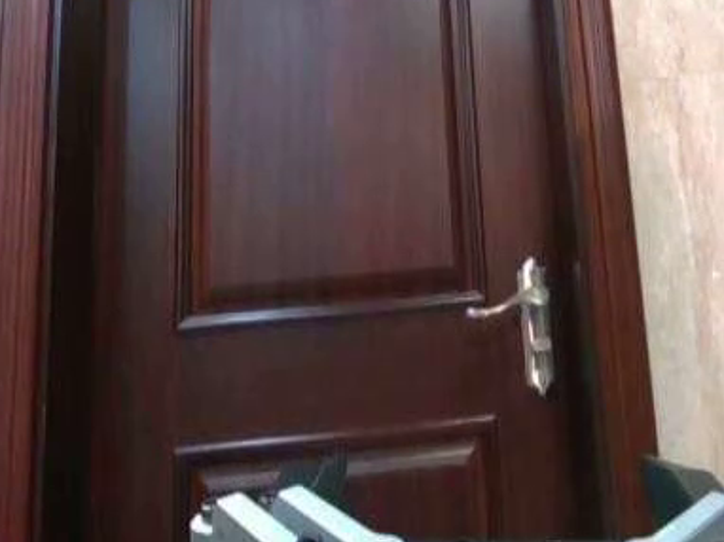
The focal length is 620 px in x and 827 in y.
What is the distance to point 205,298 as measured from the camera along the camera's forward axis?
3.076 ft

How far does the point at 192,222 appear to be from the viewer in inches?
37.77

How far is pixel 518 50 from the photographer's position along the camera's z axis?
0.949 meters

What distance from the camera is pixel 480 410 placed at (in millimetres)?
871

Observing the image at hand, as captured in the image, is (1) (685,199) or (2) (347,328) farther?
(2) (347,328)

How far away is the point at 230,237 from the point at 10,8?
1.167 ft

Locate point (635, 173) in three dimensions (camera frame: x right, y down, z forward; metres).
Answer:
(0.383, -0.103, 0.806)

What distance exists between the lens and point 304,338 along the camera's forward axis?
91.5 centimetres

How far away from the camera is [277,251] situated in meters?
0.941

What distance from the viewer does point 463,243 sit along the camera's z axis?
0.912 m

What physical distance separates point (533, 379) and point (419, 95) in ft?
1.227

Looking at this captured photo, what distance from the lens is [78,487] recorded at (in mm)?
872

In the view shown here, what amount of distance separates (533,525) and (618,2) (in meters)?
0.581

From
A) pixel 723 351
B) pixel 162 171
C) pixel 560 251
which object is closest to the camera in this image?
pixel 723 351

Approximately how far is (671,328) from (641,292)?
5.8cm

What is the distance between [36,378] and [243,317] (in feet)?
0.831

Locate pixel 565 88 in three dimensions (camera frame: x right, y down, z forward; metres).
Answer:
(0.296, -0.200, 0.853)

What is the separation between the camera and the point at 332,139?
37.89 inches

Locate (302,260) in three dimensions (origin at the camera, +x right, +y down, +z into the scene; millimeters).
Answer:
(-83, -12, 935)

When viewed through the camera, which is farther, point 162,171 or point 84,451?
point 162,171

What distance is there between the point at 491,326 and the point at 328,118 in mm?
348

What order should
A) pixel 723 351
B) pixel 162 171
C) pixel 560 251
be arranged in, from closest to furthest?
pixel 723 351 → pixel 560 251 → pixel 162 171
